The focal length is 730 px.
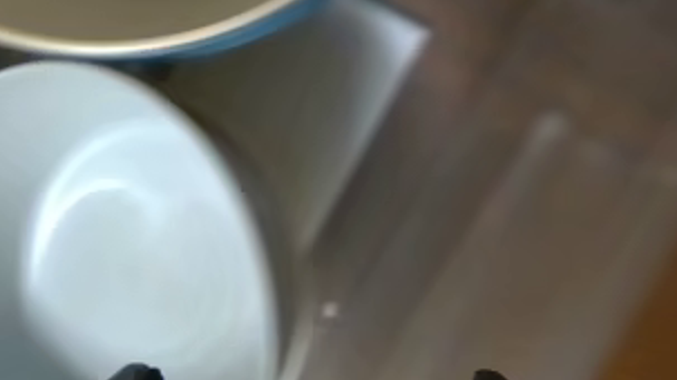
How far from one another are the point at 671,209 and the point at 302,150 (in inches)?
5.16

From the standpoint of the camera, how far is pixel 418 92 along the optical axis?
253 millimetres

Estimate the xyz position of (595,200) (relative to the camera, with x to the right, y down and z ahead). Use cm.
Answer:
(9.0, 0.3, 25.9)

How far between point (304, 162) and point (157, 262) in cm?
6.2

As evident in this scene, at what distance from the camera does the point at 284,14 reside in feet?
0.533

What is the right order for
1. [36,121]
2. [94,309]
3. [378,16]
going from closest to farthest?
1. [36,121]
2. [94,309]
3. [378,16]

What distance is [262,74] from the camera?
25.0cm

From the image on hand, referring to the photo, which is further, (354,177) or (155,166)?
(354,177)

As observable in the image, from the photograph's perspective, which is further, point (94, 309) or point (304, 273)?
point (304, 273)

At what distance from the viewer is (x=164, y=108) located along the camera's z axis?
0.179m

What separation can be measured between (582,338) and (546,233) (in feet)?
0.130

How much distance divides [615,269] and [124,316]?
0.169 meters

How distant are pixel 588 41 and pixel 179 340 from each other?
6.72 inches

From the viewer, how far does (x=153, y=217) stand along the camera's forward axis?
222mm

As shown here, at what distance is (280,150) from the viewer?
25.2 cm

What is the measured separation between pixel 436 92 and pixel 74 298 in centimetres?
13.9

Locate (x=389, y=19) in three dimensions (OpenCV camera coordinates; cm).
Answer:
(1.7, -5.9, 24.9)

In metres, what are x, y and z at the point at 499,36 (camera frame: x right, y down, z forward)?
(0.056, -0.053, 0.253)

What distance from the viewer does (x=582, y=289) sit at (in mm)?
261

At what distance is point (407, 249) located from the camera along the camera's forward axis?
0.257 meters

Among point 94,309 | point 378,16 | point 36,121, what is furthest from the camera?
point 378,16

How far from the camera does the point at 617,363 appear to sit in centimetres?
26.4

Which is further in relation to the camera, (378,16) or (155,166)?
(378,16)
